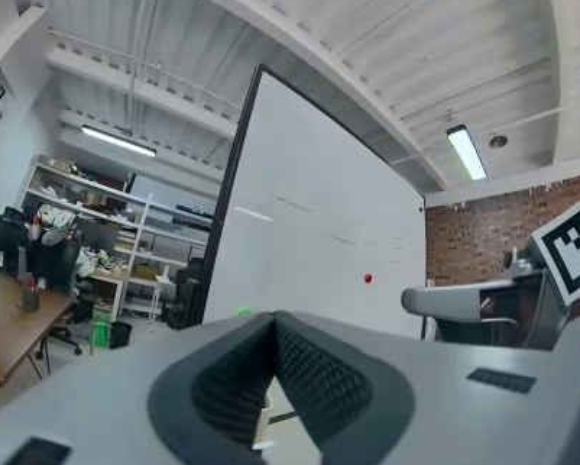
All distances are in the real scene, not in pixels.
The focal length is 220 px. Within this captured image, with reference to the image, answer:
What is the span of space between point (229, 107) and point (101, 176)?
17.809 ft

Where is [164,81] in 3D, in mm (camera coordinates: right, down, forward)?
(-1762, -2073, 2326)

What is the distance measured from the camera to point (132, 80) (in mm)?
2001

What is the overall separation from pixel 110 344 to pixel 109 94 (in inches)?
150.43

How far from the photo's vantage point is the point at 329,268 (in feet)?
2.439

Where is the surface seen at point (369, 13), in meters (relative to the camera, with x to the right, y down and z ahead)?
(0.761, -1.916, 1.331)

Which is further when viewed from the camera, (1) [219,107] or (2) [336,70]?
(1) [219,107]

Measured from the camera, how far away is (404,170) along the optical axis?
12.938ft

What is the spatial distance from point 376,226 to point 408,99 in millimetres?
2355

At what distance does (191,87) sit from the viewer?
8.034 ft

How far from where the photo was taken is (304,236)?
679 millimetres

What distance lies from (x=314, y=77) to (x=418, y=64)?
119.5 cm

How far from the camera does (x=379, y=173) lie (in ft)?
3.447

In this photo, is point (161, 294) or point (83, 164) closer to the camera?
point (161, 294)

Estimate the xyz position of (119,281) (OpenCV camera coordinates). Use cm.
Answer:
(-233.0, 75.2, 253.4)

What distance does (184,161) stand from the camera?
4596 mm

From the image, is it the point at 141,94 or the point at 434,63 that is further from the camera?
the point at 141,94

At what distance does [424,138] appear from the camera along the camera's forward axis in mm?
2954

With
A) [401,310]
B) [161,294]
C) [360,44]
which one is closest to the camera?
[401,310]

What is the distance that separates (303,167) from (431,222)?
456.2cm

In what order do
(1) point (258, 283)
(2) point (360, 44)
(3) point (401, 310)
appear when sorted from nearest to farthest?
(1) point (258, 283) < (3) point (401, 310) < (2) point (360, 44)

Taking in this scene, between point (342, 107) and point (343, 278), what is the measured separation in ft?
8.758

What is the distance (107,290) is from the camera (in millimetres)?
3471
